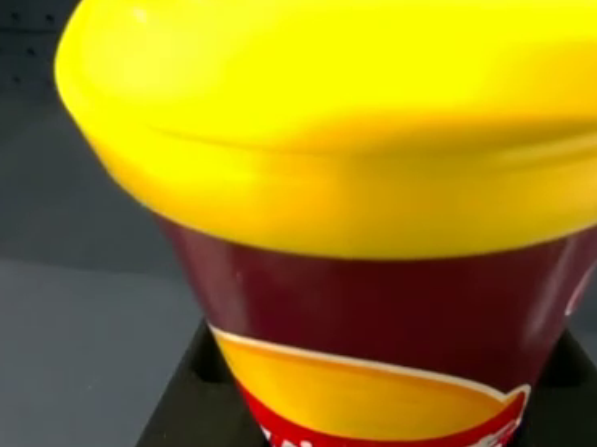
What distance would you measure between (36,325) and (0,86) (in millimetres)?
219

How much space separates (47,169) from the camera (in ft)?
1.142

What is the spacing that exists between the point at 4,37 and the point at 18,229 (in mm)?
152

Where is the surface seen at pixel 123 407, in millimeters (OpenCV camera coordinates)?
(-77, 82, 236)

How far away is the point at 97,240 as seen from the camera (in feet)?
1.001

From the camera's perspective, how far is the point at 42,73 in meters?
0.393

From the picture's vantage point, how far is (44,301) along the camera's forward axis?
10.92 inches

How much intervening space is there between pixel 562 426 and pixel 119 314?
23.7cm

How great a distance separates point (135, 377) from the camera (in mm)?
246

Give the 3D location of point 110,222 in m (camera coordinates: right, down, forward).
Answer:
(-0.109, 0.000, 0.315)

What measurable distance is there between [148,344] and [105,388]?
2.7cm

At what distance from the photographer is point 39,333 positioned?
26.4 cm

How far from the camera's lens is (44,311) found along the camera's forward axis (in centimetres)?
27.3

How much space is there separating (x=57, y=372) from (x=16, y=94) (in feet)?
0.801

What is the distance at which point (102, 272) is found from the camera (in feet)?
0.949

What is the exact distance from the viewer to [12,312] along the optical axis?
0.274m

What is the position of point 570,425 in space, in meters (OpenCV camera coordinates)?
(0.038, 0.029, 0.072)

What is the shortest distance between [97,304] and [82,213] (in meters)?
0.070
